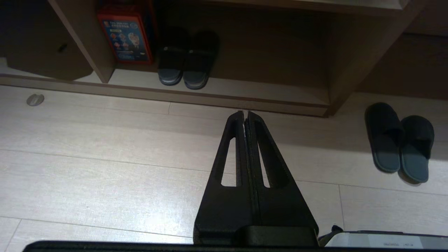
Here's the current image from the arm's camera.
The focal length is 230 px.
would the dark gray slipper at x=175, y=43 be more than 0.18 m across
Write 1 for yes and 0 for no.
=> 0
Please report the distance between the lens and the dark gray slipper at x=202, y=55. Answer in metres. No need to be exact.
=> 0.83 m.
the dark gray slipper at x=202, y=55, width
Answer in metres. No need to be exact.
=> 0.10 m.
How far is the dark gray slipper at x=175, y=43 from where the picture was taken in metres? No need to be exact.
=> 0.85 m.
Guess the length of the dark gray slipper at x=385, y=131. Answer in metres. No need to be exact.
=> 0.26 m.
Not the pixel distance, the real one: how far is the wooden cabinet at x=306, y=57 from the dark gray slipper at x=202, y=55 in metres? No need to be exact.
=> 0.40 m.
